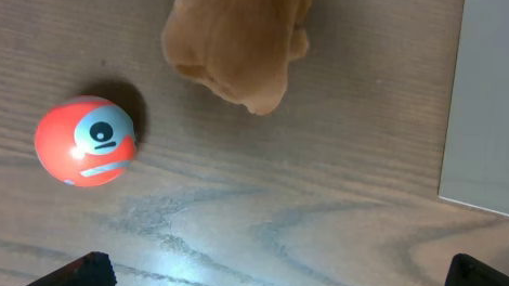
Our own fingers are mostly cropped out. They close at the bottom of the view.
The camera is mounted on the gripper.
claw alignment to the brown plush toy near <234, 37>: 2.3 centimeters left, 4.0 centimeters up
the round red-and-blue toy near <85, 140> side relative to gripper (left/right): Left
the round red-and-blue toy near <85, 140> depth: 20.7 centimeters
